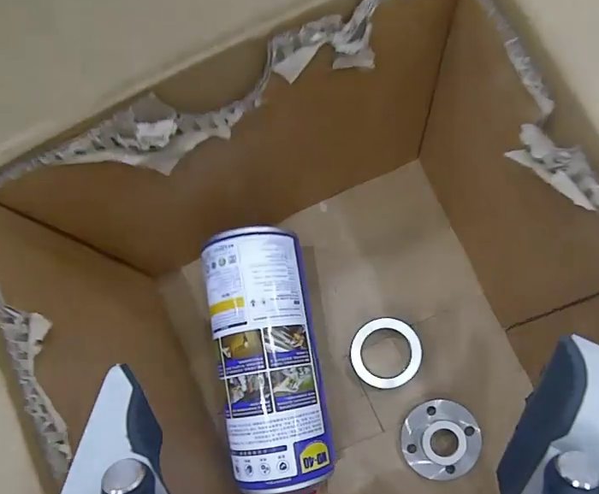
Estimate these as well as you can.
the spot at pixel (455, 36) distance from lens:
20.2 centimeters
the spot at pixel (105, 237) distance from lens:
25.9 centimeters
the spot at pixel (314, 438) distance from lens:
22.8 centimeters
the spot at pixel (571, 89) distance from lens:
15.3 centimeters
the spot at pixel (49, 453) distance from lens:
15.7 centimeters
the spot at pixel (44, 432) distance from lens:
16.1 centimeters
